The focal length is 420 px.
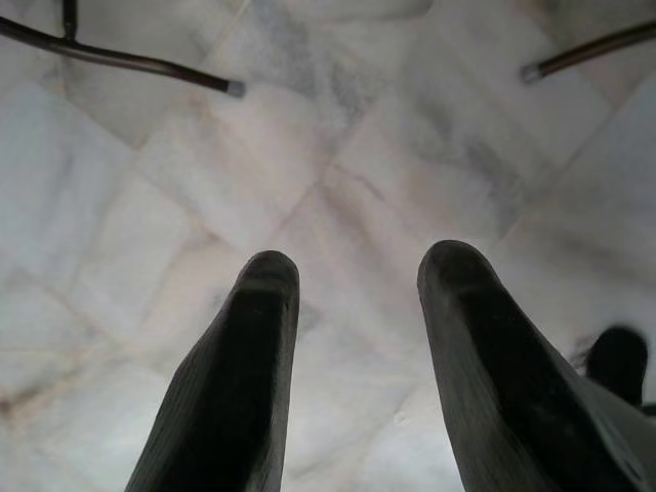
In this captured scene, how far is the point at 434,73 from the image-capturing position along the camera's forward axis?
2.139 feet

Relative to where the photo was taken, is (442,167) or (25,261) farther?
(25,261)

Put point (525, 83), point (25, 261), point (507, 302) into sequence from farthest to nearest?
point (25, 261)
point (525, 83)
point (507, 302)

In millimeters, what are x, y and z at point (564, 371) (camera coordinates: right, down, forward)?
(36, 19, 63)

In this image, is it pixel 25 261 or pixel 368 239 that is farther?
pixel 25 261

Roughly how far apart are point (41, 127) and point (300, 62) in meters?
0.521

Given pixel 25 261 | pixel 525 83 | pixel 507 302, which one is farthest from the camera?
pixel 25 261

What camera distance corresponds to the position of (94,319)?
720mm

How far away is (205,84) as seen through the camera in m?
0.646

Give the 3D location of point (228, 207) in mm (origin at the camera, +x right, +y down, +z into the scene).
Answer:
(-168, -64, 689)

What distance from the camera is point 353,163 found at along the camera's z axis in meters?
0.666

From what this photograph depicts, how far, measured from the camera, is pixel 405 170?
0.657m

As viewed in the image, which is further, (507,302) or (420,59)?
(420,59)

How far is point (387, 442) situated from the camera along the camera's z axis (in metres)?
0.656

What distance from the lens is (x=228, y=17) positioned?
2.275 ft

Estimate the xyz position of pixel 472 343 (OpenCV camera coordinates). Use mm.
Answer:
(24, 16, 69)

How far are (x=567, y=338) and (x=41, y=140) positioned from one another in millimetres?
981

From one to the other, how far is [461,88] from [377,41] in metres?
0.153

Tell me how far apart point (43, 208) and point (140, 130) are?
0.243m

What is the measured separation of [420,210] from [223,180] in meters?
0.324

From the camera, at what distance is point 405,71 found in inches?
25.85

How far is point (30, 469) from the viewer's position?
732 mm

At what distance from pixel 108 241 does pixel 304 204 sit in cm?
35.3
